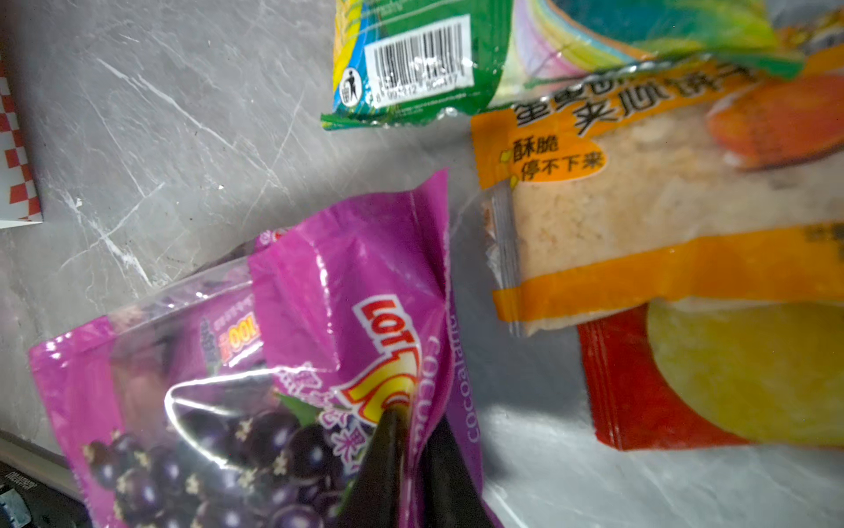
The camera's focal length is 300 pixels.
> Horizontally in the photo, is the path from the yellow circle at <685, 379> to the green-white packet at <410, 60> to the right or to the left?
a) right
b) left
b
> Compared with the yellow circle at <685, 379>, is the green-white packet at <410, 60> down or up in the picture?
a) up
b) down
a
> With respect to the picture, does the green-white packet at <410, 60> head down or up to reach the purple grape packet at <273, 365>?
a) down
b) up
a
> Is the gripper positioned right of where the purple grape packet at <273, 365> is?
a) No
b) Yes
b
> If the camera-carrying gripper advances 4 centimeters, do the fingertips stop short of the point even with the green-white packet at <410, 60>?
a) No
b) Yes
b
